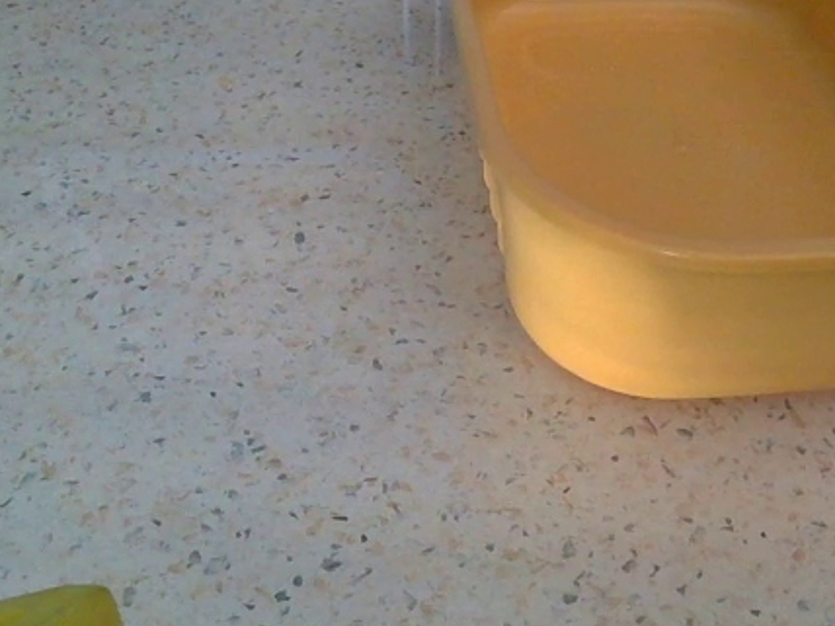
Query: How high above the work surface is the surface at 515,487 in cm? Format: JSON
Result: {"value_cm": 0.0}
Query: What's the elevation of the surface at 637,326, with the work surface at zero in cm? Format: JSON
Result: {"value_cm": 3.9}
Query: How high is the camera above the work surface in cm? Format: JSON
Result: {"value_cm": 16.1}
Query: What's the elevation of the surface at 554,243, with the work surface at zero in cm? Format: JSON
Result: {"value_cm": 6.0}
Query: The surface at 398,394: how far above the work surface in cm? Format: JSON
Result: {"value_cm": 0.0}
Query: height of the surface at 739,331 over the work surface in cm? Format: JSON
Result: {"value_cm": 3.7}
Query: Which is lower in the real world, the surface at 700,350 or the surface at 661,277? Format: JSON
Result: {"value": "surface at 700,350"}
